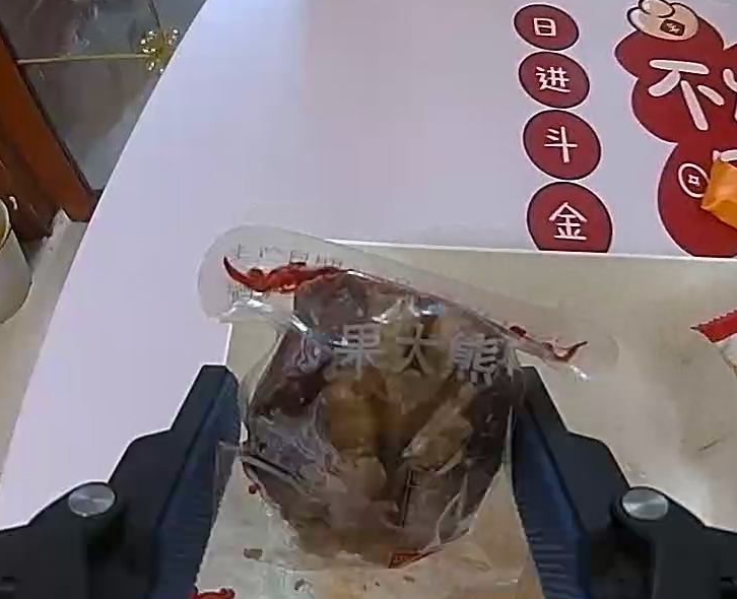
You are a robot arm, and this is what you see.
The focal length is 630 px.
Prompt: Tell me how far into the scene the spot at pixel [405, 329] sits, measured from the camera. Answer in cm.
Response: 10.2 cm

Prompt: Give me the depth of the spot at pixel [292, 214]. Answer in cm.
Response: 38.8 cm

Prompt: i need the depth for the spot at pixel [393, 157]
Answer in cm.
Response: 40.6 cm

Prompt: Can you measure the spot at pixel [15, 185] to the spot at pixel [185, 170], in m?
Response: 0.940 m

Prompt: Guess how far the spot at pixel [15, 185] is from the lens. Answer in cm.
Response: 112.1 cm

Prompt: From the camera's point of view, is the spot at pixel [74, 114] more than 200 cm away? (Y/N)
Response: N

